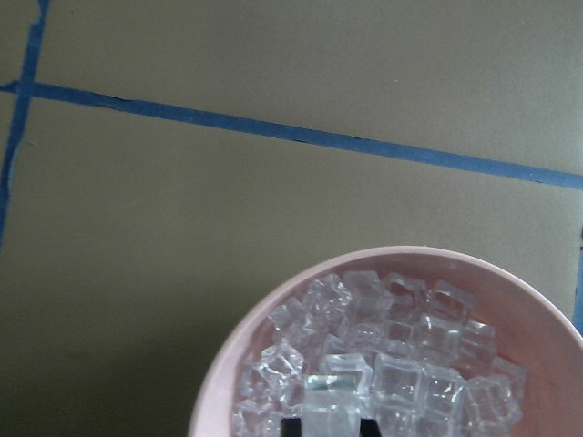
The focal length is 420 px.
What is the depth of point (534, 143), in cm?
30.2
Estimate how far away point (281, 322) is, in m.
0.236
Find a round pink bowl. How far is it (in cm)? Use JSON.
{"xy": [537, 337], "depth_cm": 22.0}
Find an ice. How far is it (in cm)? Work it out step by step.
Pixel: (450, 304)
Edge pixels: (428, 293), (469, 314)
Size in pixels = sqrt((469 - 428)^2 + (314 - 293)^2) = 46 px
Actual size: about 2.6 cm
Distance = focal length * actual size / size in pixels = 420 * 2.6 / 46 = 23.7 cm
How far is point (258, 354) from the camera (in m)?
0.239
